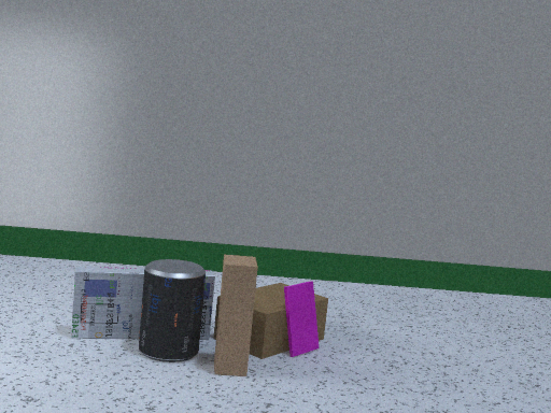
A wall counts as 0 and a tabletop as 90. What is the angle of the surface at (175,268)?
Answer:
89 deg
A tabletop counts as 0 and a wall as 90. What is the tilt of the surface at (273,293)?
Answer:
0 deg
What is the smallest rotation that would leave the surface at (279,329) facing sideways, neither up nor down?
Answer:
0 deg
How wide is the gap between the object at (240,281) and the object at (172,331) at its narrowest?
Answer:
22 millimeters
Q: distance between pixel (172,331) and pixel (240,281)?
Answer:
108 millimeters
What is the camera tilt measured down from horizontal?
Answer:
10 deg
